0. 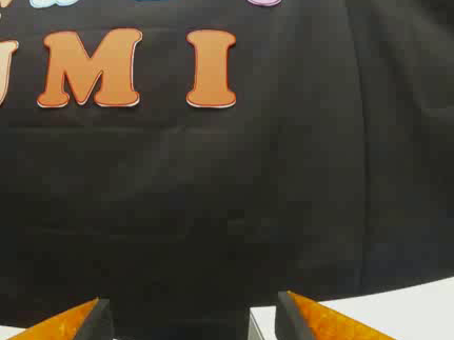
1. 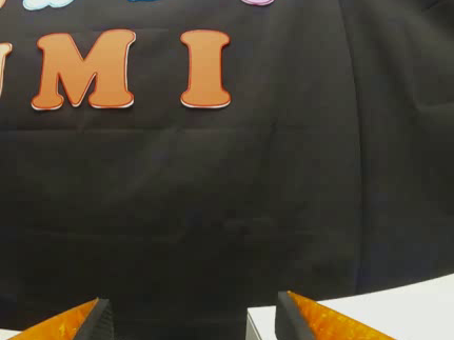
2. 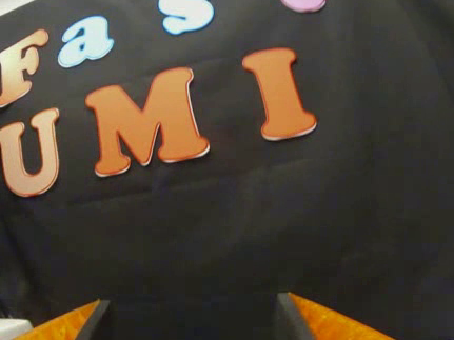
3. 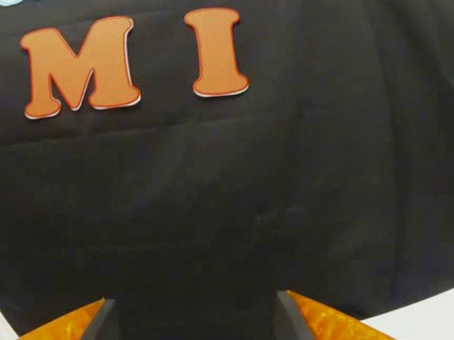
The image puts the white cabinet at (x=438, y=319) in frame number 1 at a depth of 0.46 m.
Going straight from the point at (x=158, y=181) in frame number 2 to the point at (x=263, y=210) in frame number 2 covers 0.37 m.
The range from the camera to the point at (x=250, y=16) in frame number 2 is 1.16 m.
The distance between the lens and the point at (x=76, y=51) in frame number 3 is 1.03 m.
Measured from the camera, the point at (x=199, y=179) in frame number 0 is 1.23 m away.
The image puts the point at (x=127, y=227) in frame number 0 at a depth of 1.20 m.
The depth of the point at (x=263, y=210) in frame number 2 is 1.07 m.
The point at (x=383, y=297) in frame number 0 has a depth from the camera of 0.62 m.
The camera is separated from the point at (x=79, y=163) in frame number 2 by 1.19 m.
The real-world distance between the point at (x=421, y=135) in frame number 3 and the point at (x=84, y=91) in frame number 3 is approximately 1.15 m.
